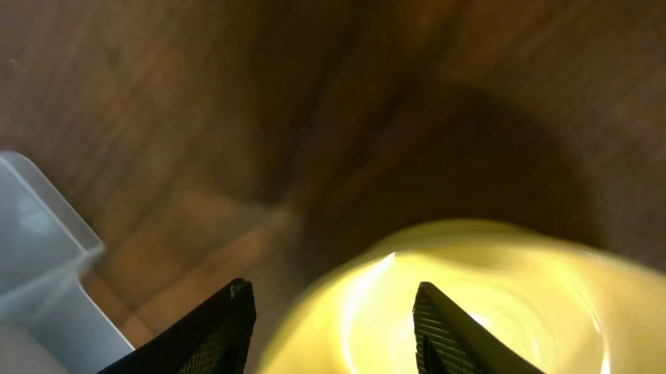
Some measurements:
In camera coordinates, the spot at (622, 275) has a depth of 4 inches.
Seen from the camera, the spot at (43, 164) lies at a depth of 6 inches.
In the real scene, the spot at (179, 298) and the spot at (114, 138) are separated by 3 inches, point to point.
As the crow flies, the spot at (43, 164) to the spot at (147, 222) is 2 inches.
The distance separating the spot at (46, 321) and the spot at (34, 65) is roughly 5 inches.
